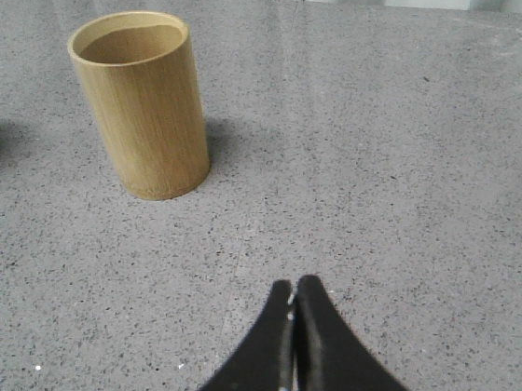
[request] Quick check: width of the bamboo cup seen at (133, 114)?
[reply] about 0.076 metres
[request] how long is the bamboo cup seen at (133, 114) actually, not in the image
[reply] about 0.146 metres
